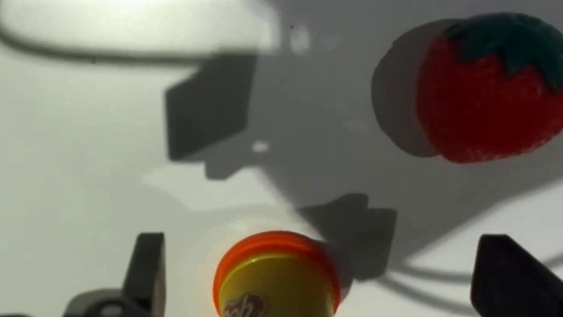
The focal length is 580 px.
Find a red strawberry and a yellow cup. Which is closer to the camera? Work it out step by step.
Red strawberry: pixel (502, 82), depth ≈ 15.8 cm
Yellow cup: pixel (275, 278), depth ≈ 21.2 cm
Depths: 15.8 < 21.2
Closer: red strawberry
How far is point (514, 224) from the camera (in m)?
0.220
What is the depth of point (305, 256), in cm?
22.6
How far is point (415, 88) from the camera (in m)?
0.201
